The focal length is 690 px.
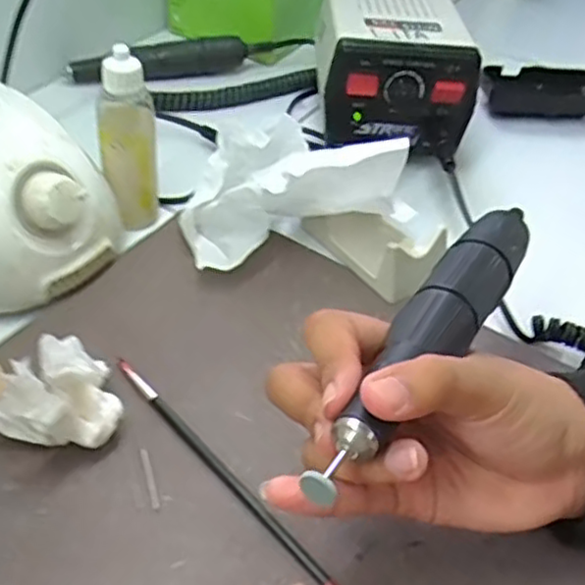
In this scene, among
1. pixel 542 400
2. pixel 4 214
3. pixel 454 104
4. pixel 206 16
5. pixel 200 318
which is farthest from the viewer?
pixel 206 16

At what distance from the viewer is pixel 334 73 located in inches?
18.18

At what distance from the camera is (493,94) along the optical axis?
1.852 ft

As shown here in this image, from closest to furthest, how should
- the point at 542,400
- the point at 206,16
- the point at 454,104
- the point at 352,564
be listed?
the point at 542,400 → the point at 352,564 → the point at 454,104 → the point at 206,16

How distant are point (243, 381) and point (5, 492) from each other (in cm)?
11.8

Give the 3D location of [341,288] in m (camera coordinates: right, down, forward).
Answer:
(0.028, -0.002, 0.402)

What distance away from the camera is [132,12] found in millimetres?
627

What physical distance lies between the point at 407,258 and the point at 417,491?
0.539 feet

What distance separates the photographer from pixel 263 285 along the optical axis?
395 millimetres

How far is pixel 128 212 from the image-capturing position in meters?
0.410

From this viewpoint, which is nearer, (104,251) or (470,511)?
(470,511)

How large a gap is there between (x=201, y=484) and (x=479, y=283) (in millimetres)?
145

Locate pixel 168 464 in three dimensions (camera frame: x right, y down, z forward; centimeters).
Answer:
(-5.5, 7.6, 30.1)

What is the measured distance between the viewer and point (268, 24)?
0.583m

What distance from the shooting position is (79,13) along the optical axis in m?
0.624

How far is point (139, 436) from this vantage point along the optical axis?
1.012ft

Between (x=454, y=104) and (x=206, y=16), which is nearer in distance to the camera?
(x=454, y=104)

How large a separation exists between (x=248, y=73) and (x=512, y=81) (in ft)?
0.736

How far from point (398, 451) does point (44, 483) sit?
0.160 m

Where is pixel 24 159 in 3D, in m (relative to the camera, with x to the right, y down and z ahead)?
(-0.135, -0.067, 0.345)

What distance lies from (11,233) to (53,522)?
5.64 inches

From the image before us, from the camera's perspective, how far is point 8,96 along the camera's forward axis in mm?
374

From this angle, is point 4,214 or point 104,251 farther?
point 104,251
